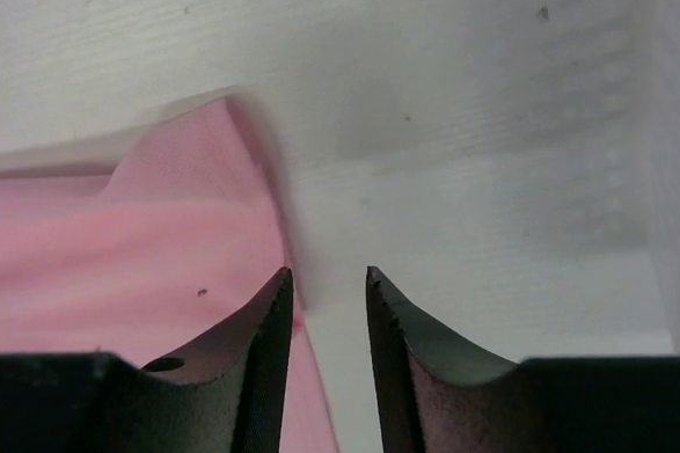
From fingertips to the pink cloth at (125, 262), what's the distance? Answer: About 116 millimetres.
